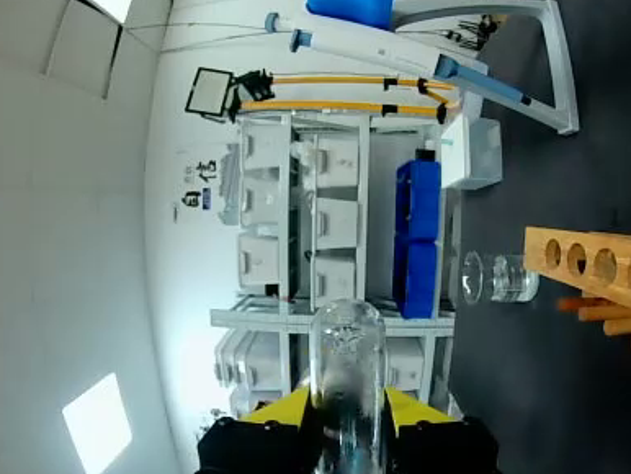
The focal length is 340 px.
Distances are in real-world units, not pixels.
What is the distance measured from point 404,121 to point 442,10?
2.011 m

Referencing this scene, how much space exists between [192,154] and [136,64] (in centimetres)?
90.3

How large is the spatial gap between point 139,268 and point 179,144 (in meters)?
1.014

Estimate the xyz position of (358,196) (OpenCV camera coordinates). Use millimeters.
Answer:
(222, -210, 1776)

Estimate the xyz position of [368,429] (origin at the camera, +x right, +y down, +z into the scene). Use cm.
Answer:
(1.8, 6.8, 10.8)

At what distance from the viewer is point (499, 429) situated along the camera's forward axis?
1.301 ft

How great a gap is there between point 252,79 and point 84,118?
1.119 m

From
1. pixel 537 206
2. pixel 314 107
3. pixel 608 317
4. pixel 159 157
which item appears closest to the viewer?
pixel 608 317

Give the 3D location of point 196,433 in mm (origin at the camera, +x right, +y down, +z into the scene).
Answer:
(-1135, 1761, 2655)

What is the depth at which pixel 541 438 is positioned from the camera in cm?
28.0

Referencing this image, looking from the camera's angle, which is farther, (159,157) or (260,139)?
(159,157)

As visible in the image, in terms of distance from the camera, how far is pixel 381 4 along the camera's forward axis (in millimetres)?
210

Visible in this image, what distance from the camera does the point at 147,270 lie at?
2583 millimetres

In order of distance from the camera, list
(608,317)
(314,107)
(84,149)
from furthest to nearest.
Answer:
(84,149)
(314,107)
(608,317)

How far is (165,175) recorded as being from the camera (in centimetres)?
250.7

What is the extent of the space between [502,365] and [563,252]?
318mm

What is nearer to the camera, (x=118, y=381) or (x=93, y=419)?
(x=93, y=419)

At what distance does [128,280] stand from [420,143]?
2324mm

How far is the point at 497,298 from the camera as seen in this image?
36.0cm

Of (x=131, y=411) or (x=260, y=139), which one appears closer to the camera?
(x=260, y=139)

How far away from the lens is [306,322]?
1.875 meters

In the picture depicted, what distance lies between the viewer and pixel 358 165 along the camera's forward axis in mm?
1764

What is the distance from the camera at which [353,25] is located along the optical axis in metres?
0.239
